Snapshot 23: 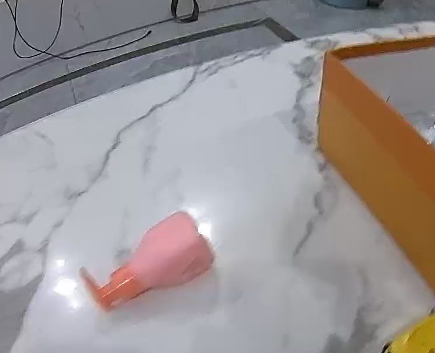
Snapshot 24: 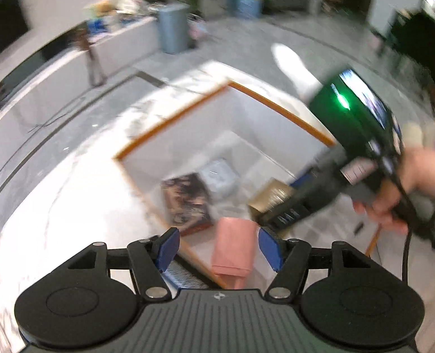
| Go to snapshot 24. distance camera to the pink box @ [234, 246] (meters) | 0.22 |
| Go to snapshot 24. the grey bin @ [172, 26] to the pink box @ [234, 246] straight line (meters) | 1.59 |
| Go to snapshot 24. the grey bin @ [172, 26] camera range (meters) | 1.23 |
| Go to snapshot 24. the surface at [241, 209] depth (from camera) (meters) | 0.29 |
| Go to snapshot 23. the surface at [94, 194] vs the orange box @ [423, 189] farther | surface at [94, 194] |
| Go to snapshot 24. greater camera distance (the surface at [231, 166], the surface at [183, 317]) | surface at [231, 166] |
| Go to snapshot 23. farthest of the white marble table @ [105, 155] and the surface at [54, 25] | surface at [54, 25] |
